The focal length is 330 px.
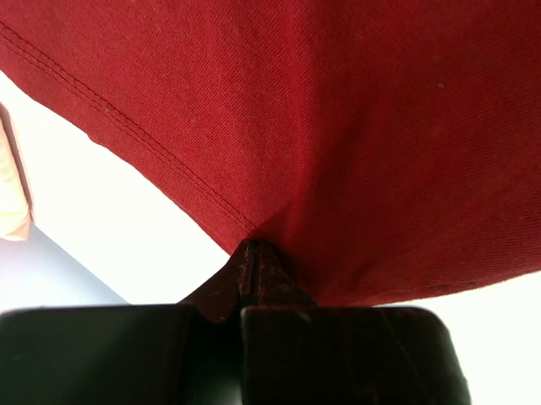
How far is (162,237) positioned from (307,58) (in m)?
0.151

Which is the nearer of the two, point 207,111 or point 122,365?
point 122,365

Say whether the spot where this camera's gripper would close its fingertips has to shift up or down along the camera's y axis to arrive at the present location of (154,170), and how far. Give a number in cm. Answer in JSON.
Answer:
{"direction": "up", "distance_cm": 3.2}

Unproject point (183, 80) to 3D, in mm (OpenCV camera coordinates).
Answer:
(-29, -41, 107)

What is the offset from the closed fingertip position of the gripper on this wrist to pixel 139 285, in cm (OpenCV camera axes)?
(-11.4, 5.4, 14.6)

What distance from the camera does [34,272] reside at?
36.4 centimetres

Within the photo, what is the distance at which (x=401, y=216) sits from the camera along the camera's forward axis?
10.0 centimetres

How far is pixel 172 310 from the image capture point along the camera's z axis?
0.113ft

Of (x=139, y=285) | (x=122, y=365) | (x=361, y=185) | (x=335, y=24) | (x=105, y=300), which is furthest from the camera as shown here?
(x=105, y=300)

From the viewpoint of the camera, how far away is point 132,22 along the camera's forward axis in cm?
10.2

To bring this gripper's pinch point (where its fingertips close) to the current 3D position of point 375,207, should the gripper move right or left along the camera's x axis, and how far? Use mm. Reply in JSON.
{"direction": "right", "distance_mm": 38}

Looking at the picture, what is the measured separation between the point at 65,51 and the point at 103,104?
0.021 m

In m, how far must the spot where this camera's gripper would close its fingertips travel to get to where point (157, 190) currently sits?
0.059

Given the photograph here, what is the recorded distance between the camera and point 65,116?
148 mm

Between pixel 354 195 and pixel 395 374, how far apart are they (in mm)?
77

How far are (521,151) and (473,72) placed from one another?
2.2cm

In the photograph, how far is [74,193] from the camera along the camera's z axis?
0.226 meters

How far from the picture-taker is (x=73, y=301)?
373 mm

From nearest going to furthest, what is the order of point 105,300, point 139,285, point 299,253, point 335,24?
point 335,24
point 299,253
point 139,285
point 105,300

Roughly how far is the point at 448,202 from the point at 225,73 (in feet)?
0.240

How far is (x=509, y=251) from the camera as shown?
89mm

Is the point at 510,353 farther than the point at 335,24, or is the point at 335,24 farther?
the point at 510,353

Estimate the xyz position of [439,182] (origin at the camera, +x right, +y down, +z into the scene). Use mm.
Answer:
(45, -7, 88)

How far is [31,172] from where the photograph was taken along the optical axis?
0.242m

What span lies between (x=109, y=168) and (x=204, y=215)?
0.069 metres

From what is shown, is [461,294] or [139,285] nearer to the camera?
[461,294]

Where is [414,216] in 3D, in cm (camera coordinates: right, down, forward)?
(4.2, 0.3, 9.8)
